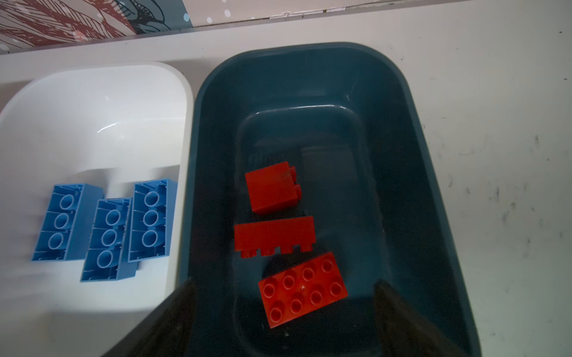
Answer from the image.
How deep is the white container seen at <96, 125> relative to the fingertips, in the gripper's pointing direction?
15.6 centimeters
Where does the teal container seen at <314, 107> sit, left or right, with respect to the gripper?
right
How big is the gap between the gripper tips and the blue brick seen at <66, 227>?
21.2 centimeters
Where does the white container seen at <96, 125> sit, left or right, with respect to the gripper?
left
How far forward of the tool tip is the teal container seen at <314, 107>, along the tool axis?
16.1 centimeters
